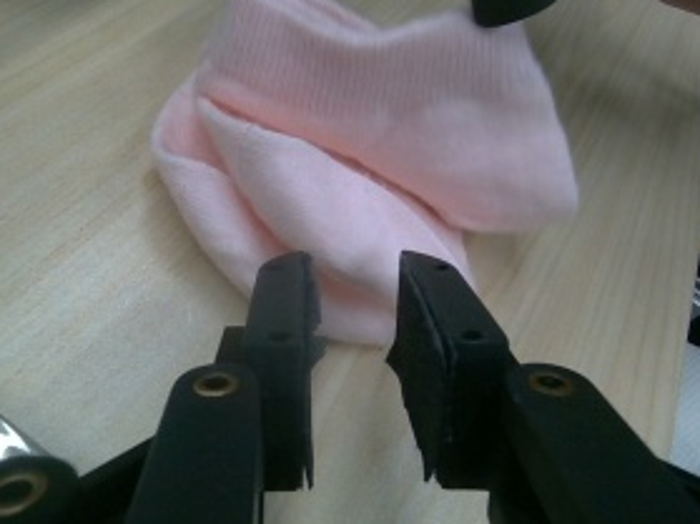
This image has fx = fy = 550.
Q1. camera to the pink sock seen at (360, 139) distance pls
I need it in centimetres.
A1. About 11.8 centimetres.

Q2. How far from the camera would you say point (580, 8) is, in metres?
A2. Around 0.268 metres.

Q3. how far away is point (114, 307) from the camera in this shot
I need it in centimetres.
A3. The depth is 11.2 centimetres.

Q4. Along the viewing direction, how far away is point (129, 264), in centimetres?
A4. The depth is 11.8 centimetres.

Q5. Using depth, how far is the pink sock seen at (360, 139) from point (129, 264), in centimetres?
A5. My estimate is 5.8 centimetres.

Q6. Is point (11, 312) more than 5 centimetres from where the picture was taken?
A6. Yep

